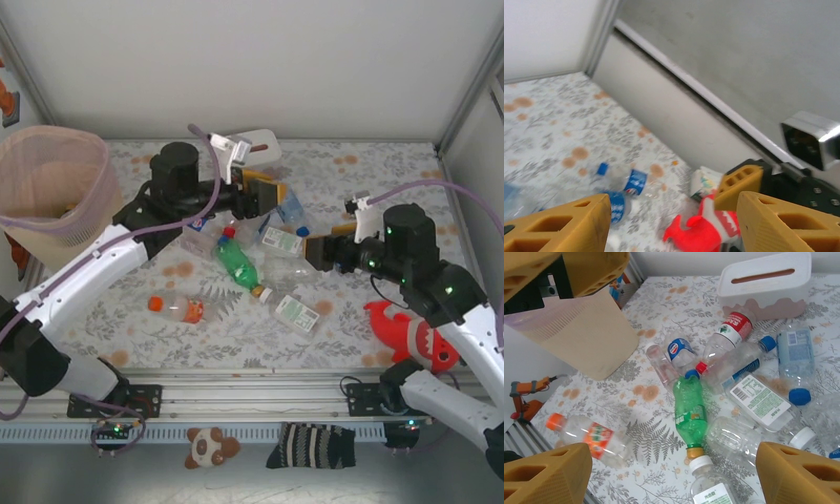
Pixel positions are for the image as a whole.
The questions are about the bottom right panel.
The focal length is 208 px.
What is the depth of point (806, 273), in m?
0.41
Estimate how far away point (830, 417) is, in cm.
31.0
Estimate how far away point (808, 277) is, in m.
0.40
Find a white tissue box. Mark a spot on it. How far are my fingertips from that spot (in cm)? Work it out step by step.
Where the fingertips would meet: pixel (673, 452), depth ≈ 9.4 cm
White tissue box: pixel (766, 278), depth ≈ 44.9 cm
Forward = object depth - fingertip depth = 44.9 - 9.4 = 35.5 cm
Right of the fingertips ≈ 20.6 cm
Down from the fingertips ≈ -25.1 cm
Straight-line distance = √(forward² + right² + down²) = √(35.5² + 20.6² + (-25.1)²) = 48.1 cm
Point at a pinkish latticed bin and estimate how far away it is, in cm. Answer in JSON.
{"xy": [572, 331], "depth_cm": 47.8}
